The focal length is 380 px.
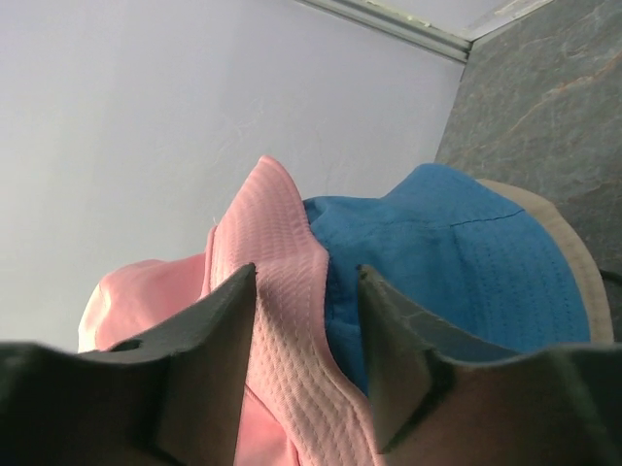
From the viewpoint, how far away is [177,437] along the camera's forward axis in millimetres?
67

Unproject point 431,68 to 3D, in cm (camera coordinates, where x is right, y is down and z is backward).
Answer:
(21.9, -30.2, -68.6)

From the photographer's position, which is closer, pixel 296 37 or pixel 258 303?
pixel 258 303

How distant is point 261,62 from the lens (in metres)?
0.653

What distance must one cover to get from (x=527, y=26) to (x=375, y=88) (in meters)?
0.263

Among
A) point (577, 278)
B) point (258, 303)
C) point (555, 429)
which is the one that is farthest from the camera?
point (577, 278)

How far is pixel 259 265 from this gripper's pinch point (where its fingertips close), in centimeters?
2.6

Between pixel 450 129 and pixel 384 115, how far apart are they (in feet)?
0.443

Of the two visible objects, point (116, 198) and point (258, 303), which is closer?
point (258, 303)

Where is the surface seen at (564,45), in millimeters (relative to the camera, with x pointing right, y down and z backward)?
(264, -198, -392)

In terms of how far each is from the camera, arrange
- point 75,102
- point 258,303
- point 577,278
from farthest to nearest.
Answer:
point 75,102, point 577,278, point 258,303

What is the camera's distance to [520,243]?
0.190 m

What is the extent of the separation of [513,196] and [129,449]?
0.835 ft

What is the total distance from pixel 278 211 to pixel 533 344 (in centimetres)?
13.0

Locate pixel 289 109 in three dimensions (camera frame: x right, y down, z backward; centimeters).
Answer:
(-3.9, -22.2, -67.2)

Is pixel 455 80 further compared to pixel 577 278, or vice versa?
pixel 455 80

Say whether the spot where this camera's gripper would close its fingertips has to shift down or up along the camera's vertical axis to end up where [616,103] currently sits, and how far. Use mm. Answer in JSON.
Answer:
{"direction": "up", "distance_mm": 124}

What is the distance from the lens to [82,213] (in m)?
0.654

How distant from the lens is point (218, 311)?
97 millimetres

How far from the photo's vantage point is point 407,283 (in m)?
0.181

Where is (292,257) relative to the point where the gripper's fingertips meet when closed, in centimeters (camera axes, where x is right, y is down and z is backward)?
(-0.6, -0.7, -1.4)

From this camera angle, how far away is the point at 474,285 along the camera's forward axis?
0.186 metres

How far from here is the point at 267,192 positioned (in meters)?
0.194

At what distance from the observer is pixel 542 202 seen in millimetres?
240

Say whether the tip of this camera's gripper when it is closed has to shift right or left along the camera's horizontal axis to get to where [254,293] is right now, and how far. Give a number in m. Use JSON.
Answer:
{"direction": "left", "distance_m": 0.019}

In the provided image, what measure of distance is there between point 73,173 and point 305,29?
468 mm

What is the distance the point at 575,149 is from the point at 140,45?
2.098 ft
